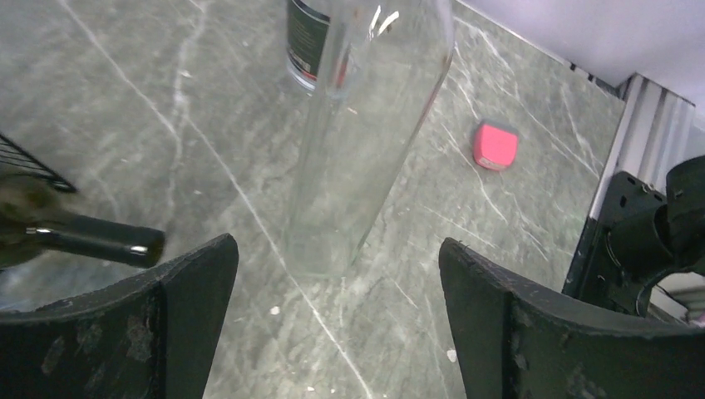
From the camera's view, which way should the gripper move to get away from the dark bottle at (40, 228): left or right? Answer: right
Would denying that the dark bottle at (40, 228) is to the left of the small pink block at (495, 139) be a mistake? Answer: yes
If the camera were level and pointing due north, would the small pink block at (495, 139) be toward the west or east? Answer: east
